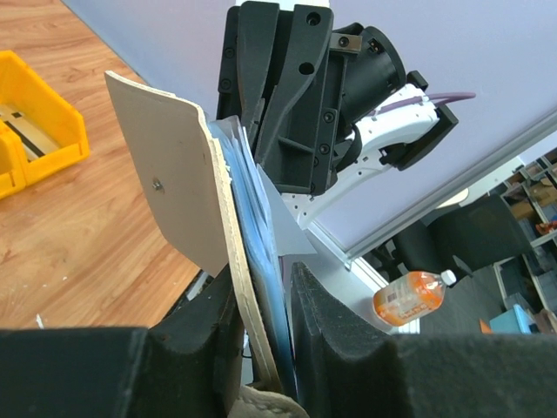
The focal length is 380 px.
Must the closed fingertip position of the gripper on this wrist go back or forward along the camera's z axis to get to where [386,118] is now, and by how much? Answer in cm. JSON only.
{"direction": "forward", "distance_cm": 28.4}

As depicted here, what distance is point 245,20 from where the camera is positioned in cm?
19.9

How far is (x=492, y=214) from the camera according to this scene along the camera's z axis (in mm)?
2614

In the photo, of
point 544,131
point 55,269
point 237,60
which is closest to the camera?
point 237,60

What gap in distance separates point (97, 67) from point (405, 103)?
0.647 metres

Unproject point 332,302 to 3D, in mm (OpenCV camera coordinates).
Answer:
(13, 23, 93)

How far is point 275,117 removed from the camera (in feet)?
0.545

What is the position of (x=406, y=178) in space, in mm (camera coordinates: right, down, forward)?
(298, -69, 876)

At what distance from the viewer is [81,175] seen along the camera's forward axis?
600 mm

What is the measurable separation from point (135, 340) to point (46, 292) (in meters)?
0.525

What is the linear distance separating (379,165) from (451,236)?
2.357 m

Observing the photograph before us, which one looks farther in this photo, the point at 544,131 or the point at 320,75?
the point at 544,131

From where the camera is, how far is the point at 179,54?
88.7cm

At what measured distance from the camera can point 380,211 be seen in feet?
3.065

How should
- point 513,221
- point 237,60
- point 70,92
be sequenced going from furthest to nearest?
point 513,221
point 70,92
point 237,60

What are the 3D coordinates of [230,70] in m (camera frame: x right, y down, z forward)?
(-0.028, -0.079, 0.215)

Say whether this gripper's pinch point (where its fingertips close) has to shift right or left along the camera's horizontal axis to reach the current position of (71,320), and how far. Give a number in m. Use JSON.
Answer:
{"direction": "left", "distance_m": 0.260}

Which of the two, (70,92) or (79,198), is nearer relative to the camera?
(79,198)

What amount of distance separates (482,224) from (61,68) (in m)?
2.647

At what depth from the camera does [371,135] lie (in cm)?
40.8

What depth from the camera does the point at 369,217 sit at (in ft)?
3.123

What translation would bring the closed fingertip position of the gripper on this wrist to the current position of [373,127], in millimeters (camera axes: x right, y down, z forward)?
(108, -109, 266)

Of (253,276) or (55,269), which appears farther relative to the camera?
(55,269)

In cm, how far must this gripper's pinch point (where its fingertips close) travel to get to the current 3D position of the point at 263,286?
4.2

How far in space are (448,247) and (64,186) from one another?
2530 mm

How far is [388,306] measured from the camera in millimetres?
924
